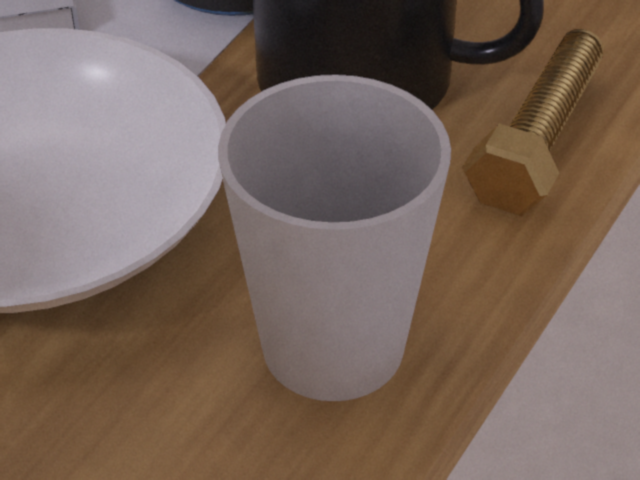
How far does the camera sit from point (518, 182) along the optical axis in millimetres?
531

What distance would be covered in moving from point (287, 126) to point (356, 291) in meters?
0.066

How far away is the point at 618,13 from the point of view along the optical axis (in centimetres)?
64.2

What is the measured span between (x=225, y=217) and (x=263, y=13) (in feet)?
0.289

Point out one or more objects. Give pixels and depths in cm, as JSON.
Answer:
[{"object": "cup", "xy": [336, 271], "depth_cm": 42.0}]

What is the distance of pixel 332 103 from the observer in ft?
1.506

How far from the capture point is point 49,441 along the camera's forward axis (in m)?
0.468

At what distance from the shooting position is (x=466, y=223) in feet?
1.779

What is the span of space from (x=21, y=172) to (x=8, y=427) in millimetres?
126

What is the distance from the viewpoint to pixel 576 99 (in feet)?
1.880

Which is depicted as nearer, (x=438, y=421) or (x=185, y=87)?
(x=438, y=421)

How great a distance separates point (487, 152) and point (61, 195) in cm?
17.1

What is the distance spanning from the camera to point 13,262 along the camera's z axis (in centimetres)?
52.1

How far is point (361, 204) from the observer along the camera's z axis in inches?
19.02

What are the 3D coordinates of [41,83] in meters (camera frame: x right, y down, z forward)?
(-0.118, -0.066, 0.578)

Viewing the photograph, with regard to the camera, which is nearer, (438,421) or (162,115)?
(438,421)

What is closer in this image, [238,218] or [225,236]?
[238,218]

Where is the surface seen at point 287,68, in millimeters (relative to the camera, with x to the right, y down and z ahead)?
(-14, -72, 569)
